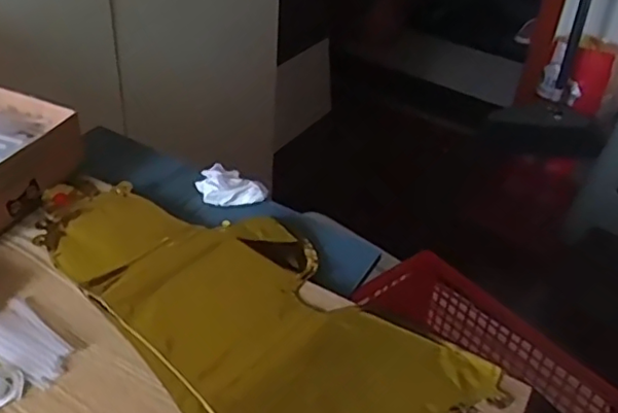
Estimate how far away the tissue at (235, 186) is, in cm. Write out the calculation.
Edge pixels: (200, 173), (266, 199)
Real span: about 7.7 cm
Span in the image = sqrt((266 - 200)^2 + (199 - 173)^2) = 71 px
Focal length: about 630 px
Depth = focal length * real span / span in the image = 630 * 7.7 / 71 = 68.3 cm
